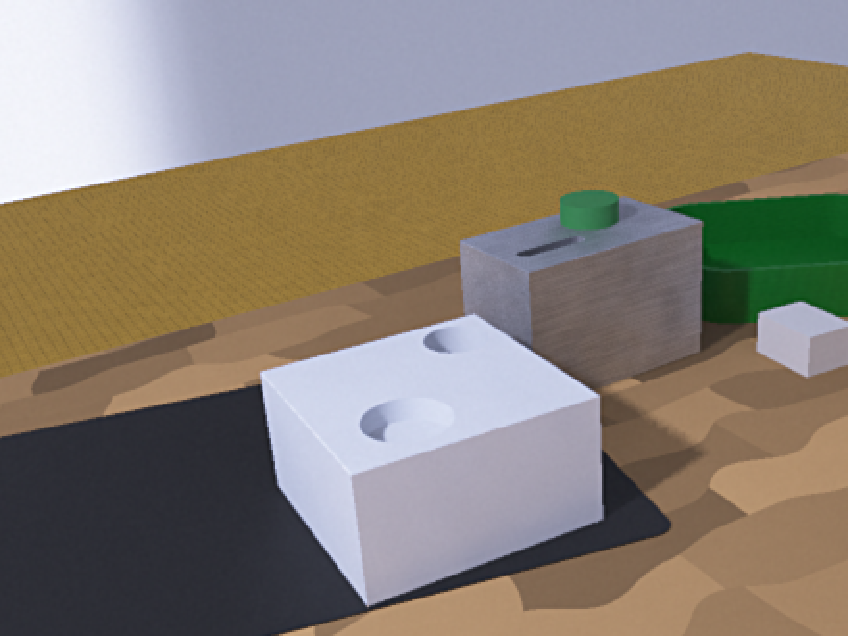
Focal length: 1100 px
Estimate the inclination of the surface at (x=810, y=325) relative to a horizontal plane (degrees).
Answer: 1
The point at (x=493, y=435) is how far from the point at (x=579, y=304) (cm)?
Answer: 13.6
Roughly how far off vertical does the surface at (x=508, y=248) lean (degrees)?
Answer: 90
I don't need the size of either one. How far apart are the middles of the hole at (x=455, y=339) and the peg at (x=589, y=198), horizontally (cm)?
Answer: 12.1
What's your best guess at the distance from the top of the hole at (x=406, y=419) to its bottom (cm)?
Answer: 1.0
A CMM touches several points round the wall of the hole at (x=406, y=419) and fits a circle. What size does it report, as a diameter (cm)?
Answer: 3.5
